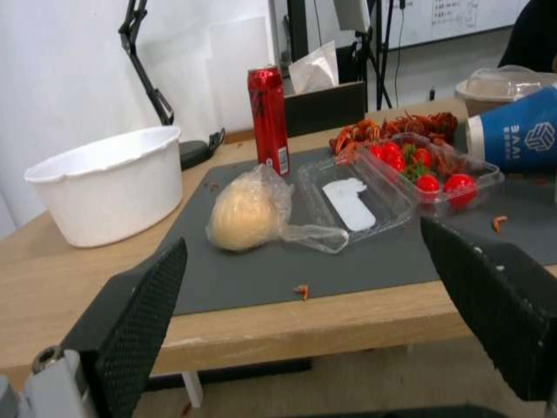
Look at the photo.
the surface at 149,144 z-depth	56cm
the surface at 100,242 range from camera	42cm
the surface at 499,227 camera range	29cm
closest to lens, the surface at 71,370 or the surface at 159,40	The surface at 71,370
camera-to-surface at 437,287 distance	24cm
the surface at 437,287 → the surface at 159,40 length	81cm
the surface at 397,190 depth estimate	34cm
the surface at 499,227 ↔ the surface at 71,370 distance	35cm
